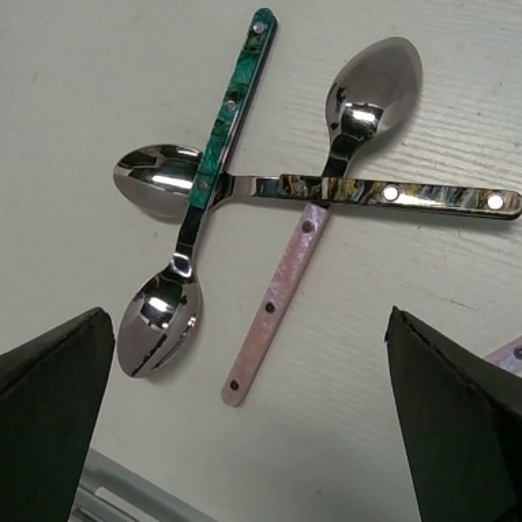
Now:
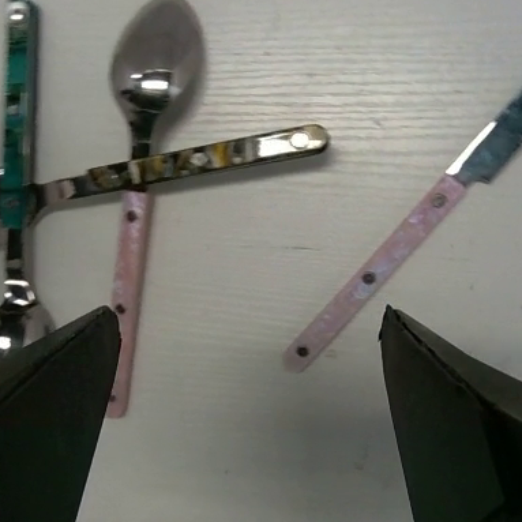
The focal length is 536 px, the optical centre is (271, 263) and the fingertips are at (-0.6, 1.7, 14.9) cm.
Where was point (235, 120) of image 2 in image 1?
[429, 167]
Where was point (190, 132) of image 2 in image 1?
[382, 167]
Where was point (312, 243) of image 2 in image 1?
[471, 302]
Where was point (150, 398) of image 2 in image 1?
[267, 398]
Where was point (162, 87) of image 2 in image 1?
[370, 120]
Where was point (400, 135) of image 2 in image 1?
out of view
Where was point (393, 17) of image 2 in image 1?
out of view
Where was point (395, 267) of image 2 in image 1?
out of view
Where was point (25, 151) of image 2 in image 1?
[227, 143]
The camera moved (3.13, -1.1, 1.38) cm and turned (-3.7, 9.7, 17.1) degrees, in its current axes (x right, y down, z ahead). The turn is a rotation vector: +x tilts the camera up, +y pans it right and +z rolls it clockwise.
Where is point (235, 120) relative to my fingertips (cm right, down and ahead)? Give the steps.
Same point in image 1: (429, 167)
Lens distortion: small
Corrected for the turn = (429, 167) rotated by (3.7, -9.7, -17.1) degrees = (298, 106)
Parallax in x = 298 - 235 = 63 px
Pixels from centre = 298 - 271 = 27 px
Depth = (focal length * move right - pixels from centre * move ahead) / parallax = (536 * 3.13 - 27 * 1.38) / 63 = (1677.68 - 37.26) / 63 = 1640.42 / 63 = 26.0 cm
Right of the camera = (x - centre x) * depth / focal length = (235 - 271) * 26.0 / 536 = -1.7 cm
Down from the camera = (y - centre y) * depth / focal length = (120 - 263) * 26.0 / 536 = -6.9 cm
From the fingertips = (right, down, depth) - fingertips = (-1.7, -6.9, 26.0) - (-0.6, 1.7, 14.9) = (-1.1, -8.6, 11.1) cm
Between the fingers? no
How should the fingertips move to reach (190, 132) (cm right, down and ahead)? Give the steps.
Same point in image 1: (382, 167)
Lens distortion: small
Corrected for the turn = (382, 167) rotated by (3.7, -9.7, -17.1) degrees = (254, 118)
Parallax in x = 254 - 190 = 64 px
Pixels from centre = 254 - 271 = -17 px
Depth = (focal length * move right - pixels from centre * move ahead) / parallax = (536 * 3.13 - (-17) * 1.38) / 64 = (1677.68 - (-23.46)) / 64 = 1701.14 / 64 = 26.6 cm
Right of the camera = (x - centre x) * depth / focal length = (190 - 271) * 26.6 / 536 = -4.0 cm
Down from the camera = (y - centre y) * depth / focal length = (132 - 263) * 26.6 / 536 = -6.5 cm
From the fingertips = (right, down, depth) - fingertips = (-4.0, -6.5, 26.6) - (-0.6, 1.7, 14.9) = (-3.4, -8.2, 11.7) cm
Between the fingers? no
